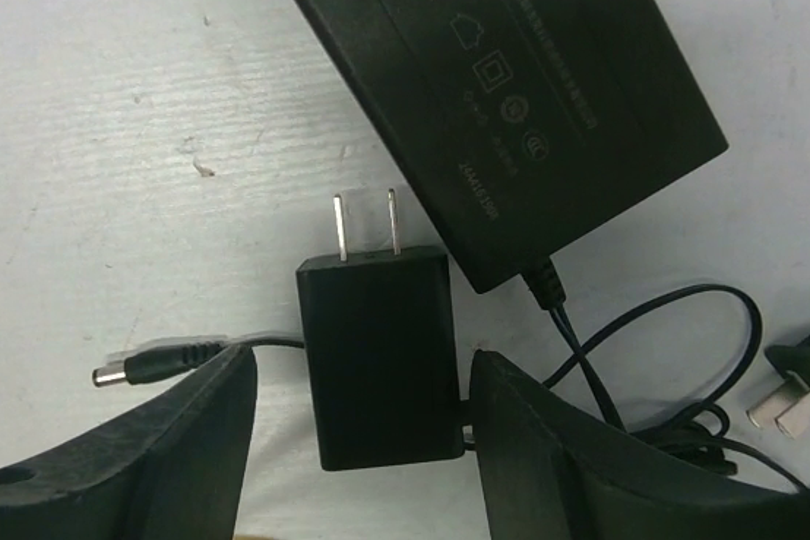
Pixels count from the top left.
Sweeping a vertical line from the image's left edge toward its right, would it reach the barrel plug at (132, 370) before the black power brick at (490, 92)?
a) yes b) no
=> a) yes
Is a small rightward camera yaw a good way to centre the barrel plug at (132, 370)?
a) no b) yes
=> a) no
Trimming the image upward from its lower edge, which of the black power brick at (490, 92) or the barrel plug at (132, 370) is the last to be trimmed off?
a) the black power brick b) the barrel plug
=> a) the black power brick
